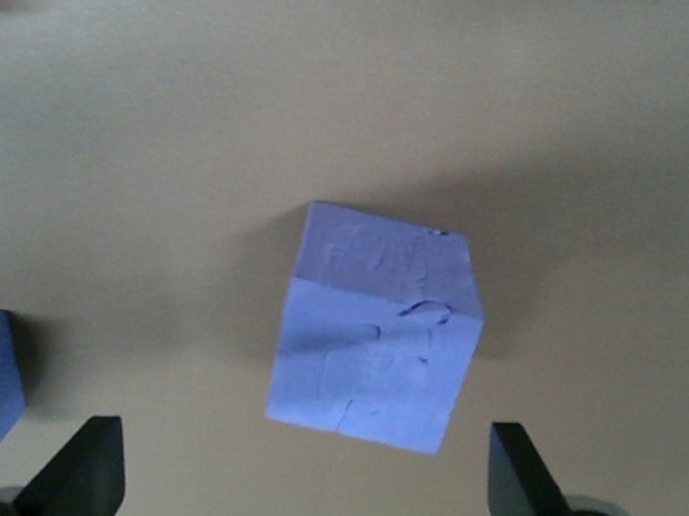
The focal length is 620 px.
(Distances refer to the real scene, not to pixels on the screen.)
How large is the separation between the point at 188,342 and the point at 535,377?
0.155 meters

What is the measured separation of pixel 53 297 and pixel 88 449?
0.527 feet

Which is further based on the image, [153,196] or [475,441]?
[475,441]

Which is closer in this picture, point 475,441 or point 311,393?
point 311,393

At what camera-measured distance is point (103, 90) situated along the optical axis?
0.228m

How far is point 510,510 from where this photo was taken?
135 mm

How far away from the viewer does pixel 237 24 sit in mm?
213

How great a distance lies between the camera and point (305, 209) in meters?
0.246

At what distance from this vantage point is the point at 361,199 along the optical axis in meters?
0.242

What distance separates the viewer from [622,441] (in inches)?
11.43

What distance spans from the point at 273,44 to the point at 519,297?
14.1 centimetres

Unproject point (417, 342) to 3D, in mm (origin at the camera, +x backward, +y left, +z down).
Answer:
(-197, -23, 26)

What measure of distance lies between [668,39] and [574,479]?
8.11 inches

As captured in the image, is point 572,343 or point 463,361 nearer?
point 463,361

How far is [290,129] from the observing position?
0.230 meters

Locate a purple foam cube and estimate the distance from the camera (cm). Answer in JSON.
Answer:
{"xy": [377, 327], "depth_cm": 19.6}

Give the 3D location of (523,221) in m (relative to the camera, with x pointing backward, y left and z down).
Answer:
(-0.241, -0.070, -0.014)

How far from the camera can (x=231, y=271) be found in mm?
262
